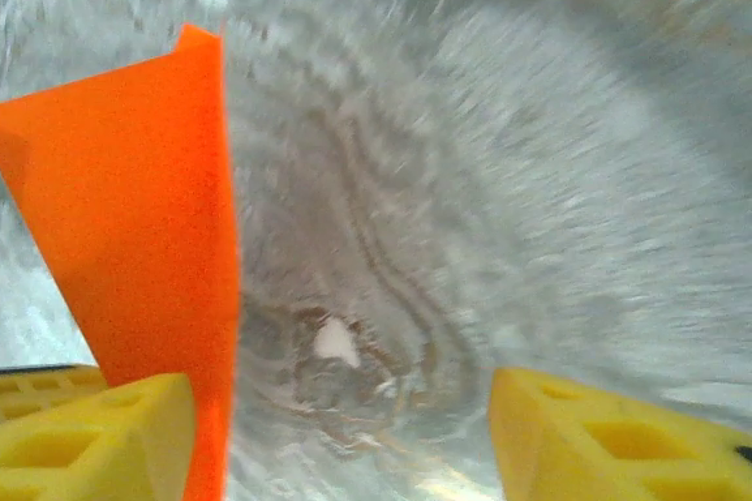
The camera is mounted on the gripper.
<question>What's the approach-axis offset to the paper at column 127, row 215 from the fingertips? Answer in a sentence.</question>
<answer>For the fingertips to be even with the paper at column 127, row 215, the arm must advance 6.4cm.</answer>
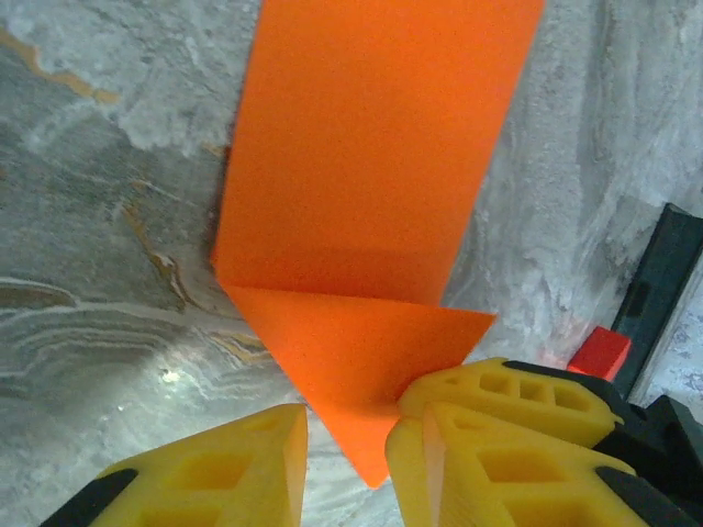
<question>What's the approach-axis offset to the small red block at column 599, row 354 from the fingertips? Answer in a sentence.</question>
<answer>For the fingertips to be even with the small red block at column 599, row 354, the arm must advance 23.8cm.</answer>
